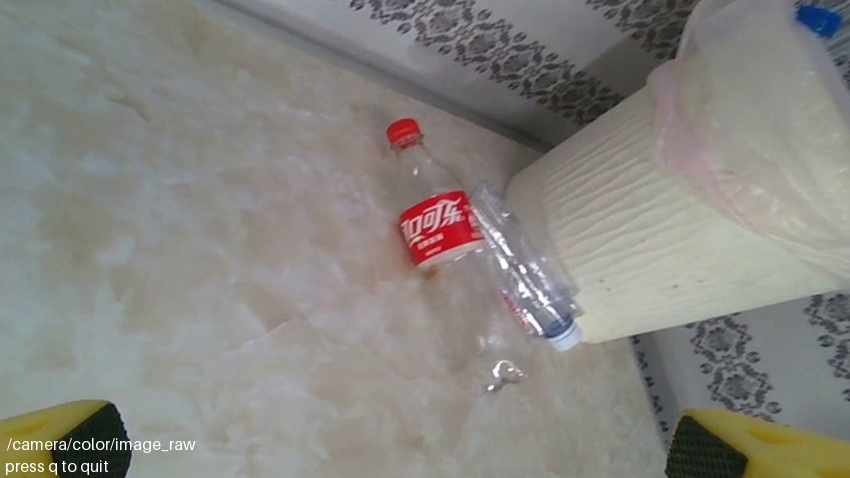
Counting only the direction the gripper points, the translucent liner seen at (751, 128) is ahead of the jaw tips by 32.4 centimeters.
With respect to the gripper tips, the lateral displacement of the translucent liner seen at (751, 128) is 25.9 centimeters right.
